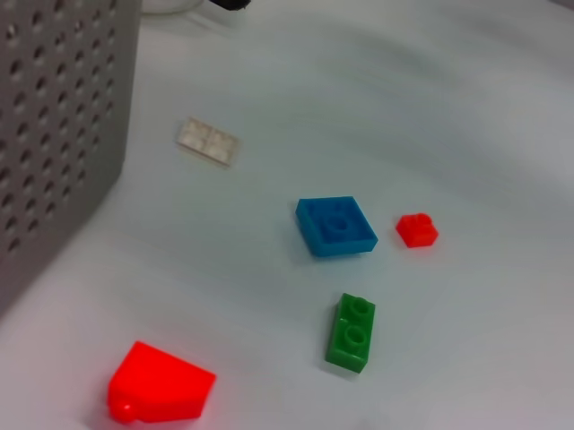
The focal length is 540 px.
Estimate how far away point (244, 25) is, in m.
0.42
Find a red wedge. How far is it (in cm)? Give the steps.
Pixel: (160, 382)
Endpoints: (113, 375), (202, 411)
Size in pixels = sqrt((202 - 113)^2 + (411 - 375)^2) = 96 px
True size ≈ 3.3 cm
Distance from the camera = focal length * true size / size in pixels = 540 * 3.3 / 96 = 18.6 cm
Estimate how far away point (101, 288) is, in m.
0.23
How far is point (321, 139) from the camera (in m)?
0.34
